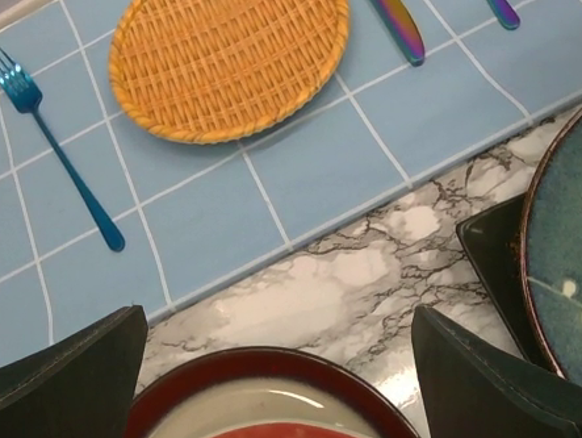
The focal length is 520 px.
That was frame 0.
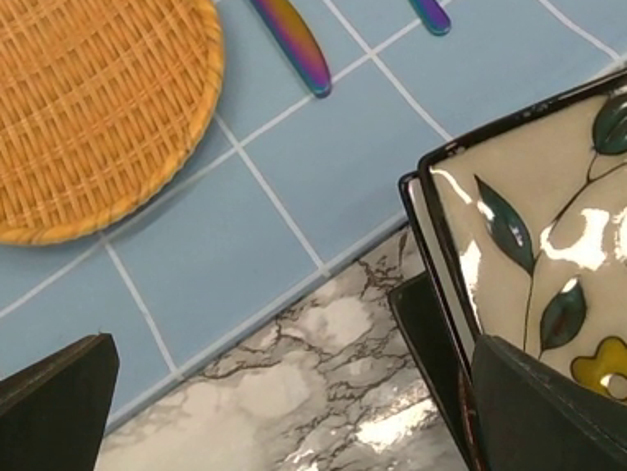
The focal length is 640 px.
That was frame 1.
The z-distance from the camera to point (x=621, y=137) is 230 mm.
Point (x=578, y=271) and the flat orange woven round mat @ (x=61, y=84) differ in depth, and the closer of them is point (x=578, y=271).
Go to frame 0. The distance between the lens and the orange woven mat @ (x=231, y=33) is 391 mm.
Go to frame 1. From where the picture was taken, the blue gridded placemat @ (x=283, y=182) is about 316 mm away.
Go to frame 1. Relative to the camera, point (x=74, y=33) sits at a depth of 356 mm.
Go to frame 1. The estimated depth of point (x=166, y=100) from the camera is 329 mm.
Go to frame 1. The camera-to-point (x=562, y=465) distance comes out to 94 mm.
